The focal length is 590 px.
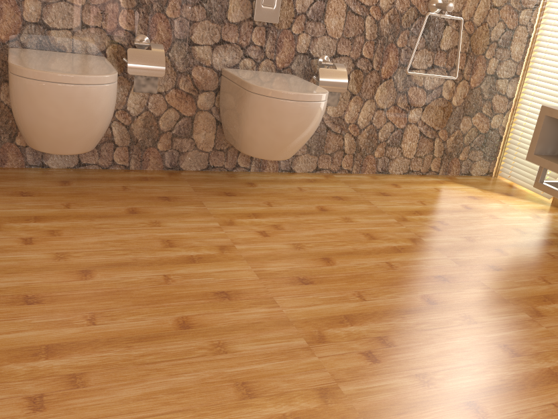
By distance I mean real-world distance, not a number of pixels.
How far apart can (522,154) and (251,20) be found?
1.84 meters

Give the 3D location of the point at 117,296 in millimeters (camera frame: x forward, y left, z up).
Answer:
(1730, 465, -251)

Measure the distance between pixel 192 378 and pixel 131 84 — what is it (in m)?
1.61

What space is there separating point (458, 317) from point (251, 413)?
852 millimetres

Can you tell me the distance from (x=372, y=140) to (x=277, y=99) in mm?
972

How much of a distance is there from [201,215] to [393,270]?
0.79 metres

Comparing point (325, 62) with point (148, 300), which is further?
point (325, 62)

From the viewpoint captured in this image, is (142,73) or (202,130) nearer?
(142,73)

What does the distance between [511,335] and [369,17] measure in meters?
1.78

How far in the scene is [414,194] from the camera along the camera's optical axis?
309 centimetres

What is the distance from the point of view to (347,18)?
9.56ft

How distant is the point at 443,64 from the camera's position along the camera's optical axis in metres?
3.22

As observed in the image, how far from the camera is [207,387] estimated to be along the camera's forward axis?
1394mm

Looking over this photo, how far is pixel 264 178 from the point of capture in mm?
2979

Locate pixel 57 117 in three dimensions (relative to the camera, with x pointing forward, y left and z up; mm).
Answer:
(2138, 780, 322)

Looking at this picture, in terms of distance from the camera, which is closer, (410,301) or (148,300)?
(148,300)

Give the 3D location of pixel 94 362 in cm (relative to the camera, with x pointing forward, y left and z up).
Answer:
(143, 44, -37)

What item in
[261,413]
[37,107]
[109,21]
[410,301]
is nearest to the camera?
[261,413]

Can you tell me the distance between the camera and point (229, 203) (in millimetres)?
2577

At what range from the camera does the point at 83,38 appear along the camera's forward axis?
2.51 m

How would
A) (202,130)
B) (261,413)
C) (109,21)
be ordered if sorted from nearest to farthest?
(261,413) < (109,21) < (202,130)

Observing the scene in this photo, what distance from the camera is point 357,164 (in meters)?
3.25

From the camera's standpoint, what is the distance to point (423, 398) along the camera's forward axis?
1.46m
